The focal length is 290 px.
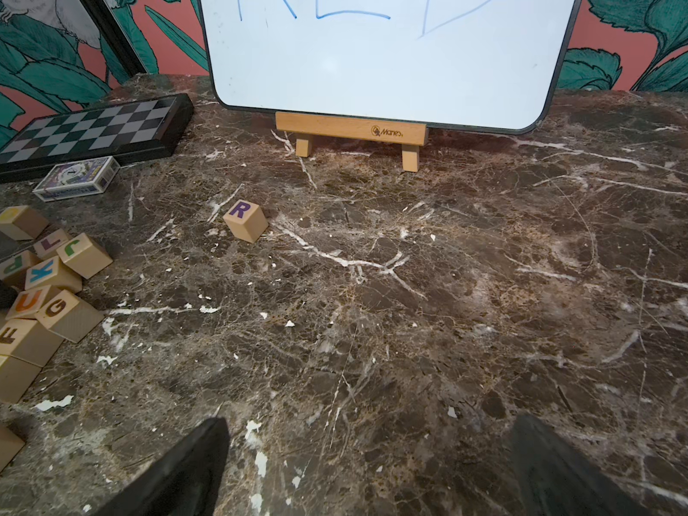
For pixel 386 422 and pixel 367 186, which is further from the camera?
pixel 367 186

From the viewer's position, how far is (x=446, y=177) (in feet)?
1.136

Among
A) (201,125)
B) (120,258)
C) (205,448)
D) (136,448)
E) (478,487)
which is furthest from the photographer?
(201,125)

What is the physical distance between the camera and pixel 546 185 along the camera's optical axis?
31.4cm

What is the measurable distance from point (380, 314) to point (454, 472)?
4.69 inches

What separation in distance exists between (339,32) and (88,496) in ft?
1.439

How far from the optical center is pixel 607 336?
211 mm

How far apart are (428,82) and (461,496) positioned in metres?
0.343

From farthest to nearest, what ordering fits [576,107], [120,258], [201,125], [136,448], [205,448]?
[201,125] → [576,107] → [120,258] → [136,448] → [205,448]

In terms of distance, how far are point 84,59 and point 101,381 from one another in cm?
71.7

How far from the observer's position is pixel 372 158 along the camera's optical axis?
392mm

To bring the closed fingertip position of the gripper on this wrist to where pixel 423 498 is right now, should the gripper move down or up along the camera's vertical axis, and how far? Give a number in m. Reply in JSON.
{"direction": "down", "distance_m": 0.089}

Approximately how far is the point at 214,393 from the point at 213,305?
82 mm

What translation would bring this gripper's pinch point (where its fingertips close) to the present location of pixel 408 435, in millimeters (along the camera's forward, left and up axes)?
(103, -38, -63)

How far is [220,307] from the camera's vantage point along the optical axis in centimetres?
28.8

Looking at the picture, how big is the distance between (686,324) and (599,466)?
5.38 inches

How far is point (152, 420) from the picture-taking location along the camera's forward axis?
0.234 m

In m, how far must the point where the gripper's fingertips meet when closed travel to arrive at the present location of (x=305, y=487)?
0.135

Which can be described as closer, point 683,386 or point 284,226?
point 683,386

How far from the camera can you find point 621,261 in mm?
246

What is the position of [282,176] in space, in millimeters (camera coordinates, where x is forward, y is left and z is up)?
(397, 80, 100)

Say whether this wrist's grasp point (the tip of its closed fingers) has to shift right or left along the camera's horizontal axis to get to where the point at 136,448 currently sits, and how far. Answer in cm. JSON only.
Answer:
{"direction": "left", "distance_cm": 16.2}

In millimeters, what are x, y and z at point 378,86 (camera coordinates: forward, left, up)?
(329, -40, 180)

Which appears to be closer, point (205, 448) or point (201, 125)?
point (205, 448)

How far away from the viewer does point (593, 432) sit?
0.178 metres

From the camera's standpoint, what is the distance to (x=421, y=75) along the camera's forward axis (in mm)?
309

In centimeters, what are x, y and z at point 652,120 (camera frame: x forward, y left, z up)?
(35.0, -40.2, 16.7)
